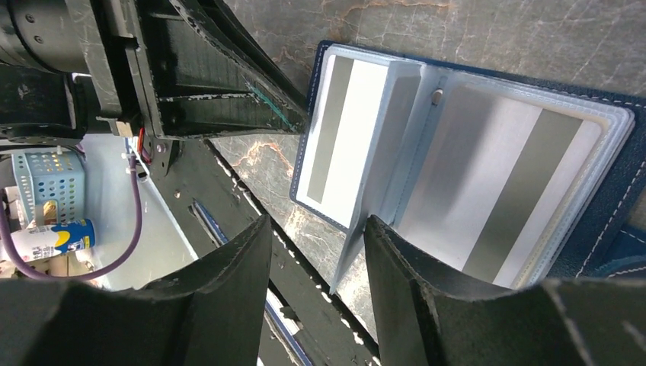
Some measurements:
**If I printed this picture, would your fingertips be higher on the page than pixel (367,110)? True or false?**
false

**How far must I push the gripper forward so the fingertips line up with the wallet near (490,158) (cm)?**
~1.7 cm

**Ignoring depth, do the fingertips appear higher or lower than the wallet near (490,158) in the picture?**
lower

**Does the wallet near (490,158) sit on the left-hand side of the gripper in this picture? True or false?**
false

